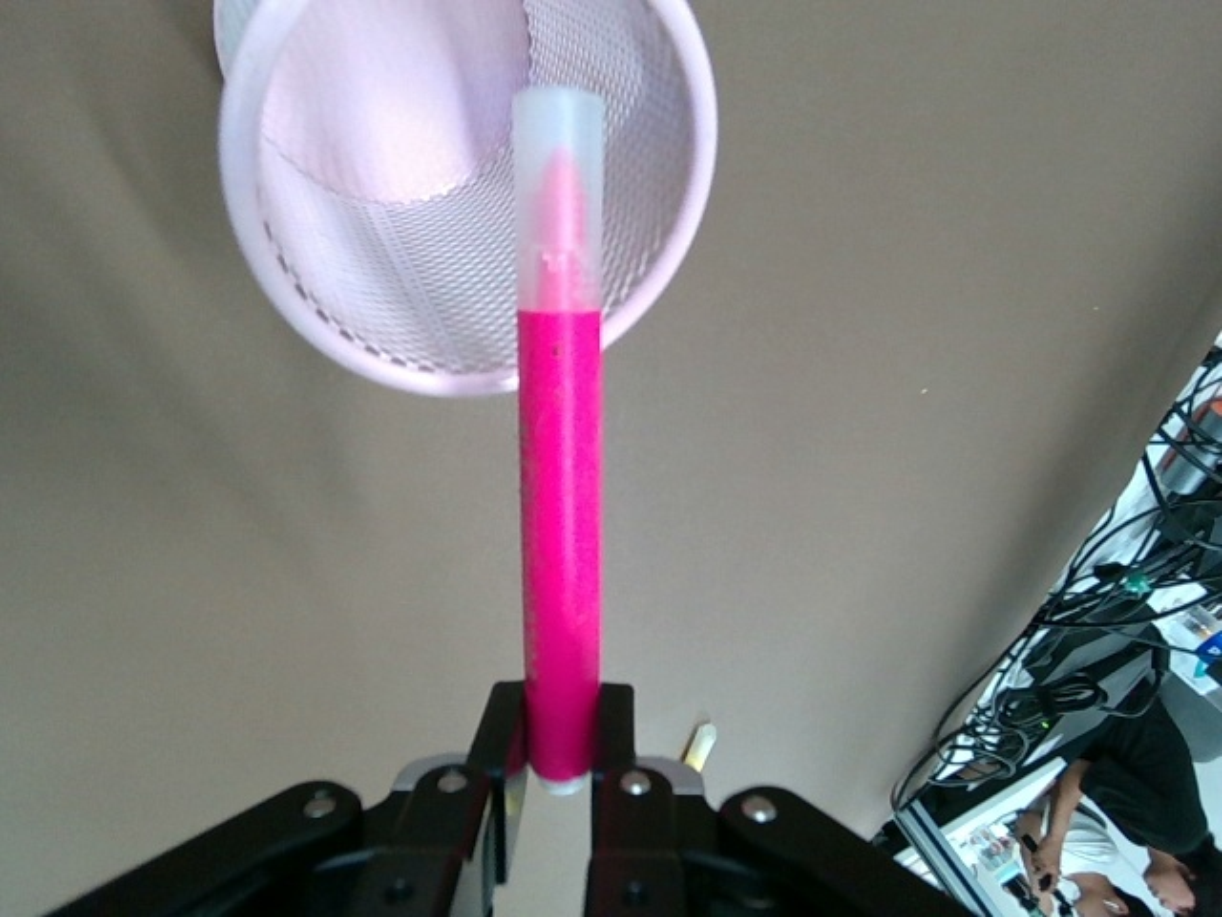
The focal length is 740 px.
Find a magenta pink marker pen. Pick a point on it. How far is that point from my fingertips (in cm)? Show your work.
Where the fingertips would meet: at (566, 730), depth ~ 16.4 cm
Magenta pink marker pen: at (558, 123), depth ~ 12.2 cm
Ahead = object depth - fingertip depth = 12.2 - 16.4 = -4.2 cm
Right of the fingertips ~ 0.1 cm
Down from the fingertips ~ -11.6 cm
Distance = sqrt(ahead**2 + right**2 + down**2) = sqrt((-4.2)**2 + 0.1**2 + (-11.6)**2) = 12.3 cm
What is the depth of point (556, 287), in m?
0.127
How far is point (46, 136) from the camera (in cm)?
17.5
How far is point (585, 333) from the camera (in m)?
0.130
